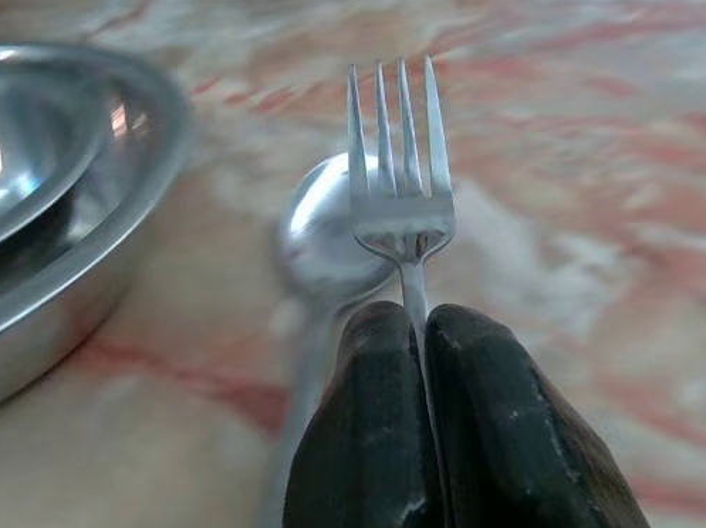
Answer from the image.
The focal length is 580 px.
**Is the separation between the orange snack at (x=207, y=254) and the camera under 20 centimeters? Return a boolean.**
I can't find the orange snack in this picture.

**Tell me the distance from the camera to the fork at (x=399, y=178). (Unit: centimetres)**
15.2 centimeters or so.

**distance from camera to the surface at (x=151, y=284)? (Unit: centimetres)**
The surface at (x=151, y=284) sits about 17.3 centimeters away.

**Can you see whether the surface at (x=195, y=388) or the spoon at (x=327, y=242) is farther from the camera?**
The spoon at (x=327, y=242) is further.

